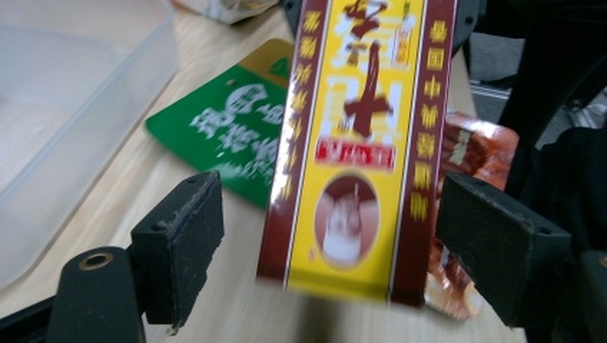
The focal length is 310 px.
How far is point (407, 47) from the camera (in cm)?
11.3
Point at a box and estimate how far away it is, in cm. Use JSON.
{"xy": [348, 232], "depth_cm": 10.9}
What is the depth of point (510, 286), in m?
0.063
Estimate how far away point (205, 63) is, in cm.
28.0
